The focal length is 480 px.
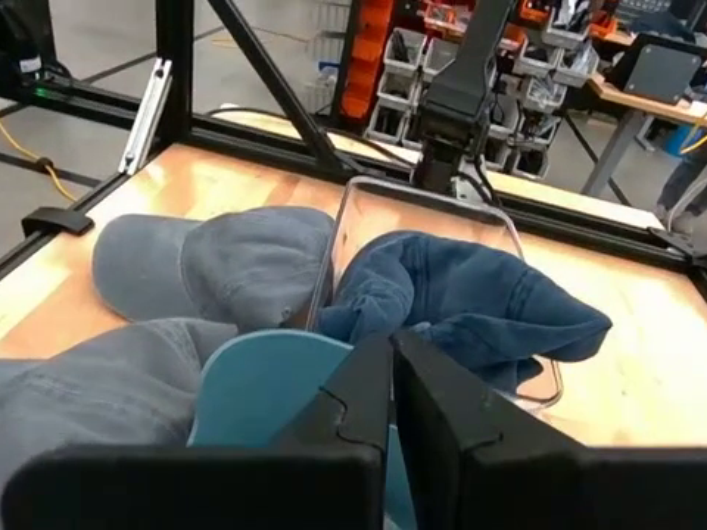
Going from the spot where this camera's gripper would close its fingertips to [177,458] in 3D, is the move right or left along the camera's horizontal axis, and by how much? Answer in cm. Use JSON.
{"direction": "left", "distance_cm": 2.0}

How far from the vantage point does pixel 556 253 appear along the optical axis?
0.630 metres

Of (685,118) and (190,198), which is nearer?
(190,198)

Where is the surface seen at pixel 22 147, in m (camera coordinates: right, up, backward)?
(-1.521, 0.538, -2.124)

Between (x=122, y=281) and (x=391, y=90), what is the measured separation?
2080mm

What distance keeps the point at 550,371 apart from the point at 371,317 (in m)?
0.124

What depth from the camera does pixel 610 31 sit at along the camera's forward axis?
200.0cm

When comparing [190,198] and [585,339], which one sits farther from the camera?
[190,198]

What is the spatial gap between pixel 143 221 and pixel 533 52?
2010mm

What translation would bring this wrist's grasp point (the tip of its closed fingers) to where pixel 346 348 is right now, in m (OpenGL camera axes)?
(-0.011, -0.024, -0.136)

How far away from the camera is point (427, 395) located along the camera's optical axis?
74mm

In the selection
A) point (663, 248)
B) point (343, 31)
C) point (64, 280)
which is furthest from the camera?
point (343, 31)

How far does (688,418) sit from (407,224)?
0.345m

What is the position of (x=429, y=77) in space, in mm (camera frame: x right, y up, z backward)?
(335, 837, -2126)

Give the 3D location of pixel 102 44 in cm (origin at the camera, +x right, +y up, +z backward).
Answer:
(-179.8, 157.3, -332.5)

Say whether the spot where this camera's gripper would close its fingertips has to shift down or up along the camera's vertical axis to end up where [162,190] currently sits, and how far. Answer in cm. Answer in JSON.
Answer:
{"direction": "up", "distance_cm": 10.7}

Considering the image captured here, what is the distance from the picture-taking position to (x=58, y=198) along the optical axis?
74.44 inches

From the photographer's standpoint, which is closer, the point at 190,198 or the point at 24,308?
the point at 24,308

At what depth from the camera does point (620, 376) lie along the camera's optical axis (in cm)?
46.1

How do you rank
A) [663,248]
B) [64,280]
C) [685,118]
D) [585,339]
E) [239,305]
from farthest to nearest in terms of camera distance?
[685,118], [663,248], [64,280], [239,305], [585,339]

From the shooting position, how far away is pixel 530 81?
6.622ft

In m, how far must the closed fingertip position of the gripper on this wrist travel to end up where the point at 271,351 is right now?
0.143

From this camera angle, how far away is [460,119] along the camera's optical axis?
57.3cm

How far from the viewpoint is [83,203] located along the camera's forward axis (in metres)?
0.506

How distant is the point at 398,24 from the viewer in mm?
2283

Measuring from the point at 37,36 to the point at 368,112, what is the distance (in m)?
2.066

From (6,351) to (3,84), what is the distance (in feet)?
1.640
